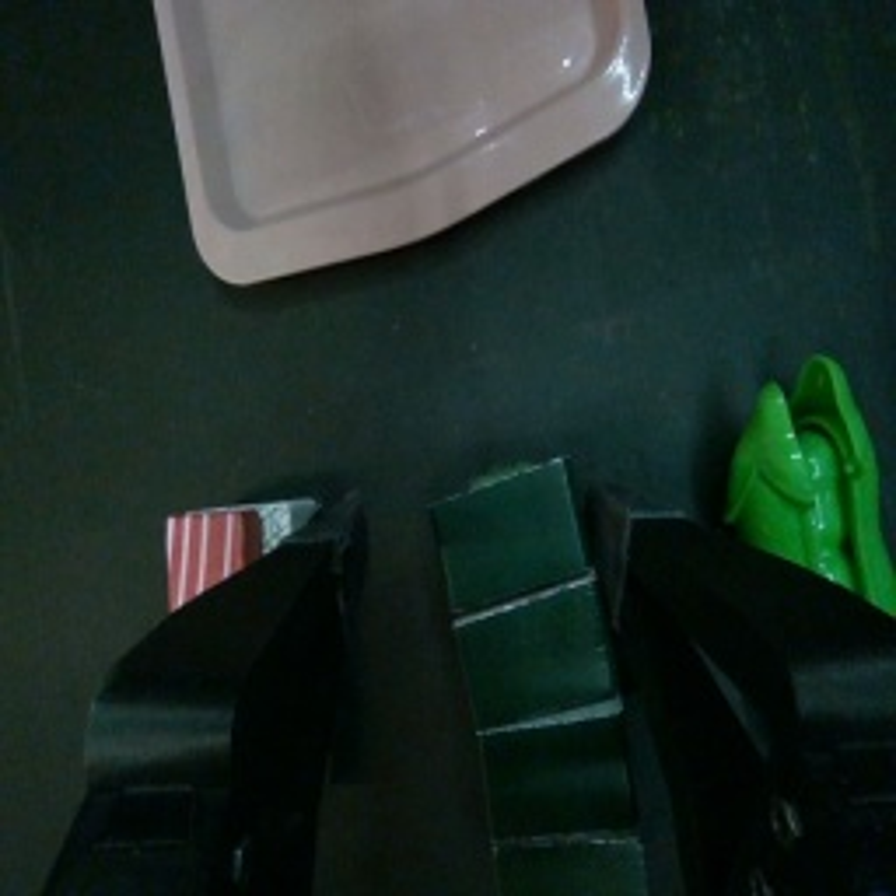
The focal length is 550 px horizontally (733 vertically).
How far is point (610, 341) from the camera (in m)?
0.171
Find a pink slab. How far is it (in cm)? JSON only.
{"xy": [393, 127], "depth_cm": 17.8}
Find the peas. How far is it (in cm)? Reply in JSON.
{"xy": [817, 474], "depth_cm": 13.9}
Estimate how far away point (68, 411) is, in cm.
19.6
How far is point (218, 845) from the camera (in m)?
0.066
